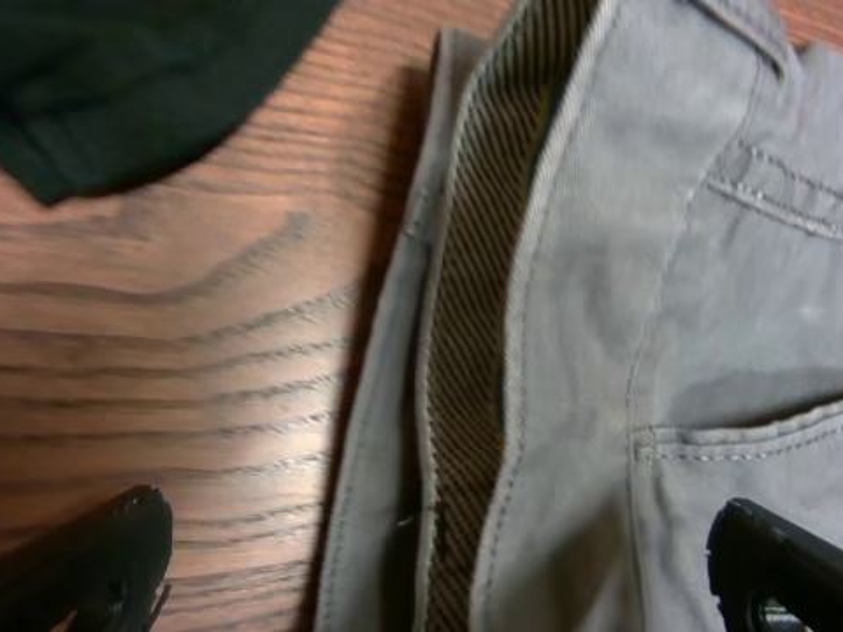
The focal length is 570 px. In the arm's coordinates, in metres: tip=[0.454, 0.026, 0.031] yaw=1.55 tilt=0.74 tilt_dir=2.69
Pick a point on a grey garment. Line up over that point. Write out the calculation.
Grey garment: pixel (366, 603)
Spot straight below the gripper: (381, 495)
Gap right in the image: about -0.002 m
Gap up in the image: about -0.023 m
Image right, in the arm's axes = (cos(yaw), sin(yaw)) = (cos(1.55), sin(1.55)) = (0.021, 1.000)
Image up, in the arm's axes = (-sin(yaw), cos(yaw)) = (-1.000, 0.021)
Move = gap right * image right + gap up * image up = -0.002 * (0.021, 1.000) + (-0.023) * (-1.000, 0.021) = (0.023, -0.002) m
Goal = tip + move = (0.454, 0.026) + (0.023, -0.002) = (0.477, 0.024) m
Length of the move = sqrt(0.023^2 + (-0.002)^2) = 0.023 m
Lined up before moving (within 0.02 m)? 0.023 >= 0.02, so no
